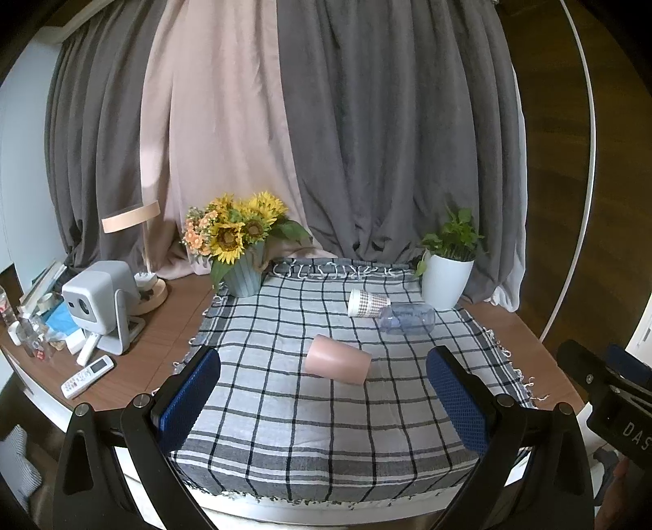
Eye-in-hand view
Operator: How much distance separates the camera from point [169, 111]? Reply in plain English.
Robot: Point [169, 111] is at a depth of 0.515m.
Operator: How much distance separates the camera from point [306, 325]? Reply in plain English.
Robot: Point [306, 325] is at a depth of 0.565m.
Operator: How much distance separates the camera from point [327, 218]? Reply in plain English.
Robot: Point [327, 218] is at a depth of 0.737m.
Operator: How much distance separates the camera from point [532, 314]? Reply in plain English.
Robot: Point [532, 314] is at a depth of 0.526m.
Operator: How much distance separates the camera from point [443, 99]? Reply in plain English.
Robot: Point [443, 99] is at a depth of 0.487m.
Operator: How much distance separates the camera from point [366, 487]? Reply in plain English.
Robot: Point [366, 487] is at a depth of 0.252m.
